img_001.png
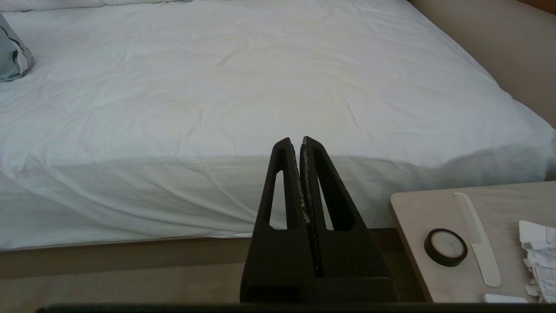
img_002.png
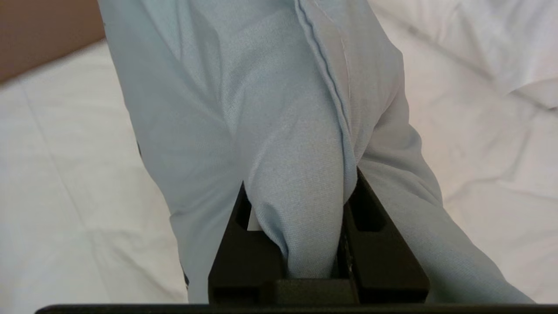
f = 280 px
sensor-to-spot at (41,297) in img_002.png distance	14.9 inches.
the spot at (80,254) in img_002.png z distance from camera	15.7 inches.
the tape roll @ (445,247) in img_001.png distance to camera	16.9 inches.
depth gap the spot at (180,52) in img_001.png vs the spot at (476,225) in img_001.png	14.8 inches.
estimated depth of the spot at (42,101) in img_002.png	20.4 inches.
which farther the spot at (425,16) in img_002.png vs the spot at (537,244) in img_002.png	The spot at (425,16) in img_002.png.
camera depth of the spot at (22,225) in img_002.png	16.4 inches.
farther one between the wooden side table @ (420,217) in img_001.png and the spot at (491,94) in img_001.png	The spot at (491,94) in img_001.png.
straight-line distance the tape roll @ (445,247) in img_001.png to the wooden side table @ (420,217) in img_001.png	2.7 inches.
